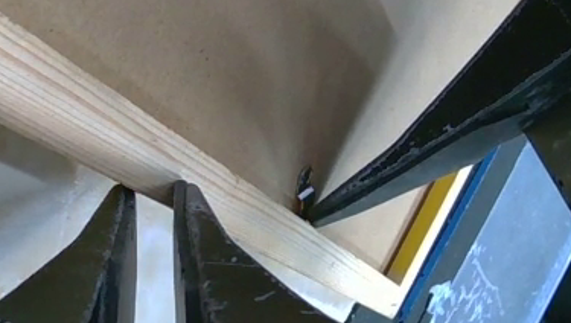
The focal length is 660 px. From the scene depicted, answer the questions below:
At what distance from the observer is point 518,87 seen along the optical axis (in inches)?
7.21

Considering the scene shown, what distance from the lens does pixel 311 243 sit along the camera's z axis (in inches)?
8.77

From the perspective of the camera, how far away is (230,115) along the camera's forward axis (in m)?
0.18

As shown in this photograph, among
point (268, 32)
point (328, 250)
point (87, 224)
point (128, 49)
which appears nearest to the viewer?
point (87, 224)

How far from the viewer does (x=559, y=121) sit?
8.56 inches

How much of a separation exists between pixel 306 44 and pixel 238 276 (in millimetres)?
112

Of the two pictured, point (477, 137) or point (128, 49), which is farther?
point (477, 137)

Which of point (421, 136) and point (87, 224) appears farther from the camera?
point (421, 136)

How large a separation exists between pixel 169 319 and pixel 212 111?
6.7cm

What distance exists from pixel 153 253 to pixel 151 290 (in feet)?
0.04

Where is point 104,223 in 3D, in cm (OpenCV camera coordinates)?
(-3.3, 1.1, 11.8)

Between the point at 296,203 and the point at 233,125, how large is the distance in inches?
2.07

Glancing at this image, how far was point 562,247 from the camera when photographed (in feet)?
2.36

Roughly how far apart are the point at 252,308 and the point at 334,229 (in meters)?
0.17

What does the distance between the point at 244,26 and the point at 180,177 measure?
0.04 m

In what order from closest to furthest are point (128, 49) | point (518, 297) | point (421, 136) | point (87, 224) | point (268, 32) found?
point (87, 224), point (128, 49), point (268, 32), point (421, 136), point (518, 297)

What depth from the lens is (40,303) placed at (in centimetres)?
7.9

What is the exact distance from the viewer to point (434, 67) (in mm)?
276

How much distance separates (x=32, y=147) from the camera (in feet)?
0.43

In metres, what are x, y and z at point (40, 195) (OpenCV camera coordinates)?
(-0.054, 0.008, 0.139)

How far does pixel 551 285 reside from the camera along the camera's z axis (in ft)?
2.44

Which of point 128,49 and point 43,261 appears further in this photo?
point 128,49

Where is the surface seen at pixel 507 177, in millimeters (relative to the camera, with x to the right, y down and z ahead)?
(138, 9, 458)
